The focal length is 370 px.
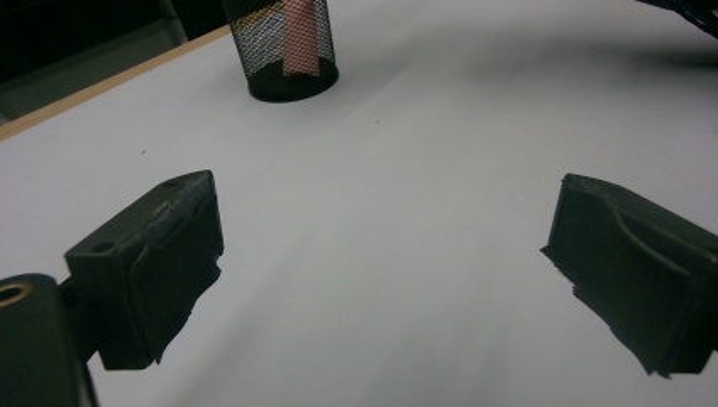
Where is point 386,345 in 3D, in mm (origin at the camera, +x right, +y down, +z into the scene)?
(12, 58, 148)

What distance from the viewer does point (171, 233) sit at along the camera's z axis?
0.247ft

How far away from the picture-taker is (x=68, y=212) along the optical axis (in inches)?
9.16

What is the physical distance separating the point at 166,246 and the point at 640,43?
42.2cm

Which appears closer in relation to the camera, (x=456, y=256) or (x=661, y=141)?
(x=456, y=256)

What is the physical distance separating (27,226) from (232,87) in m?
0.195

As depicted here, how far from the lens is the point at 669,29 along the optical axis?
13.61 inches

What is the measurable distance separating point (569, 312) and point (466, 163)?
107mm

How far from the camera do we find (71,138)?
1.011ft

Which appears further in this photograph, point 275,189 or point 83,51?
point 83,51

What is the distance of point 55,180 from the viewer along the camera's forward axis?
10.36 inches

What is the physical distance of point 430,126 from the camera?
26.3 centimetres

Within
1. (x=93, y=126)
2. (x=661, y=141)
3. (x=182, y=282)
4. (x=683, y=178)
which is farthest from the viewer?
(x=93, y=126)

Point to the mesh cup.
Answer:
(281, 44)

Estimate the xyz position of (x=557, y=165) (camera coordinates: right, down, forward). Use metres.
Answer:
(0.121, -0.022, 0.219)

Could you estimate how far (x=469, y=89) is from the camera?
0.975 feet

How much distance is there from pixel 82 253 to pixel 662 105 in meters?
0.334

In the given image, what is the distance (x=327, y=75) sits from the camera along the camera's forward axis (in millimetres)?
324
